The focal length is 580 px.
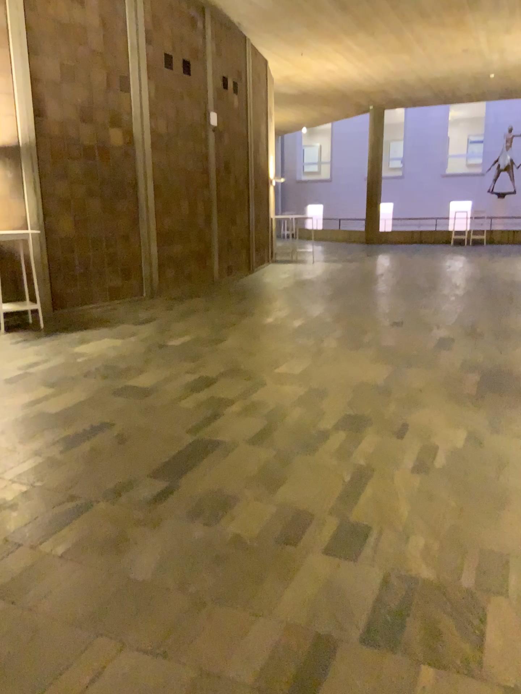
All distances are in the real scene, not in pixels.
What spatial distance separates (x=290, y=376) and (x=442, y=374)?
1.30m

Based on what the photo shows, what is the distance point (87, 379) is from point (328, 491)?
269 centimetres

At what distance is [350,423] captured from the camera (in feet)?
12.8

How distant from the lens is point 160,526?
2.69 metres

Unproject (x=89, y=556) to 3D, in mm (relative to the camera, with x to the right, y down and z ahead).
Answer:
(-724, 923, 2461)

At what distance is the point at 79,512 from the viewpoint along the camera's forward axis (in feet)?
9.24

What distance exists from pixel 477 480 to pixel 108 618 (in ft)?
6.55

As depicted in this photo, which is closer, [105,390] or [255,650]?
[255,650]

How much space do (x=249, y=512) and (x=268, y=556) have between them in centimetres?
37

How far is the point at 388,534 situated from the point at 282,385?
2.22 metres

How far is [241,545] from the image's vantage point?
8.30ft

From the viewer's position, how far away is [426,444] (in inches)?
139

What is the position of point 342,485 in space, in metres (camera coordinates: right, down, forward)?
(0.44, 0.77, 3.05)

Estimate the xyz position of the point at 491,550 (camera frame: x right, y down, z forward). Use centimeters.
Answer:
(99, 90, 246)

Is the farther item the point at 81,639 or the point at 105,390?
the point at 105,390

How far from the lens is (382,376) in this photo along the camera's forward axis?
4.88m

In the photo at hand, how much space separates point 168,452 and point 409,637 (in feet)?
6.15

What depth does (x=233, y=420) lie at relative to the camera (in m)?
3.99

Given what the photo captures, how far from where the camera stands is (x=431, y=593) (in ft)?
7.17

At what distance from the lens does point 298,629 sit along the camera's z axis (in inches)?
79.1
